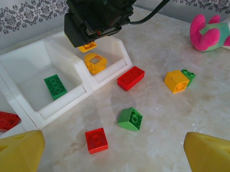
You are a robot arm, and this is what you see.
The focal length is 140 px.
How far away from the fingertips is the orange-yellow cube at pixel (176, 80)?
1: 25.5 cm 2: 45.6 cm 3: 81.5 cm
Answer: 1: 25.5 cm
how far in front of the tool tip is the tilted green brick at pixel (130, 118), along the approach
1: 13.7 cm 2: 22.0 cm
Answer: 1: 13.7 cm
Tell the distance of the fingers tips to the long red brick at pixel (130, 77).
1: 37.9 cm 2: 24.3 cm
Answer: 2: 24.3 cm
Let me know the depth of the pink-and-teal plush toy at pixel (212, 32).
1: 35.8 cm 2: 62.8 cm
Answer: 1: 35.8 cm
Please say distance from gripper finger tip until the tiny green brick at pixel (188, 75).
1: 28.8 cm 2: 20.1 cm
Answer: 1: 28.8 cm
Does the TCP fall short of the small red brick at pixel (96, 140) after 21 cm along its heading?
1: Yes 2: No
Answer: 2: No
teleop check: sideways distance from claw to the tilted green brick at pixel (130, 118)?
1: right: 3.1 cm 2: left: 3.1 cm
Answer: 1: right: 3.1 cm
wrist cam: the small red brick at pixel (96, 140) above or below the jaws' center line, how far
1: up: 10.8 cm 2: down: 10.8 cm
Answer: 2: down: 10.8 cm
